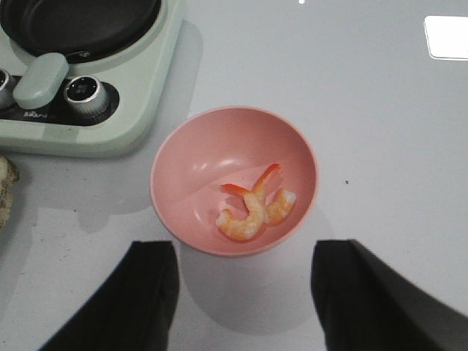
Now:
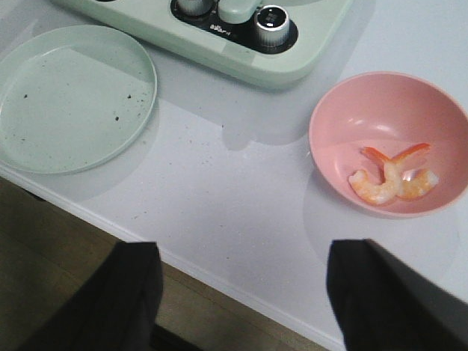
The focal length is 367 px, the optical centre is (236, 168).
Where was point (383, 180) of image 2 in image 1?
[248, 213]
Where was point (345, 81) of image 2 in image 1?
[176, 130]
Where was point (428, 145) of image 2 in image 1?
[277, 165]
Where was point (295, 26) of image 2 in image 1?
[115, 89]
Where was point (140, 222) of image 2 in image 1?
out of view
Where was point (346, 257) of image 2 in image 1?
on the gripper
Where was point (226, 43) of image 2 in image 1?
[45, 127]
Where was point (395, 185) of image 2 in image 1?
[259, 214]
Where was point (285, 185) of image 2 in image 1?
hidden
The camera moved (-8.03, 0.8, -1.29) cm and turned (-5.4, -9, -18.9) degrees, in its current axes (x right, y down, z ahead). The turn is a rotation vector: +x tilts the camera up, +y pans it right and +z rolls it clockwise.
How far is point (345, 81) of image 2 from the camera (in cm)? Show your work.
In image 1: (176, 130)
Lens distortion: small
Corrected for the turn = (176, 130) rotated by (5.4, 9, 18.9) degrees = (254, 88)
Shift in x = 254 - 345 = -91 px
Pixels from centre = 254 - 236 = 18 px
Depth = (focal length * move right - pixels from centre * move ahead) / shift = (367 * (-8.03) - 18 * (-1.29)) / (-91) = (-2947.01 - (-23.22)) / (-91) = -2923.79 / (-91) = 32.1 cm
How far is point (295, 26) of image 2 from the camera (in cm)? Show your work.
In image 1: (115, 89)
Lens distortion: small
Corrected for the turn = (115, 89) rotated by (5.4, 9, 18.9) degrees = (210, 30)
Shift in x = 210 - 295 = -85 px
Pixels from centre = 210 - 236 = -26 px
Depth = (focal length * move right - pixels from centre * move ahead) / shift = (367 * (-8.03) - (-26) * (-1.29)) / (-85) = (-2947.01 - 33.54) / (-85) = -2980.55 / (-85) = 35.1 cm
